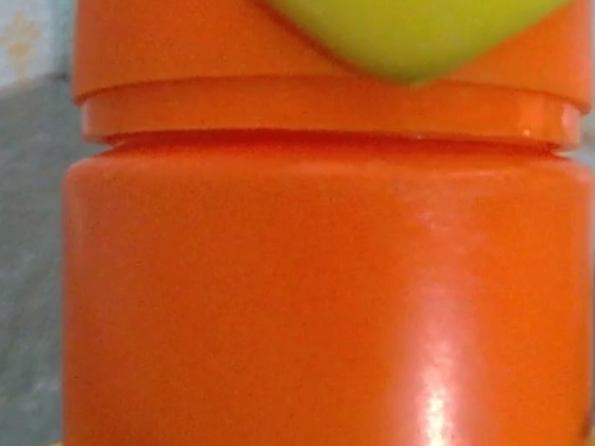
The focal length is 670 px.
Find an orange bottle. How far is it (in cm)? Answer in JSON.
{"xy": [328, 357], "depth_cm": 5.1}
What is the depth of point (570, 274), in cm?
6.0
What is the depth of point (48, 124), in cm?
61.1
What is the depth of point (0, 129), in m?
0.587
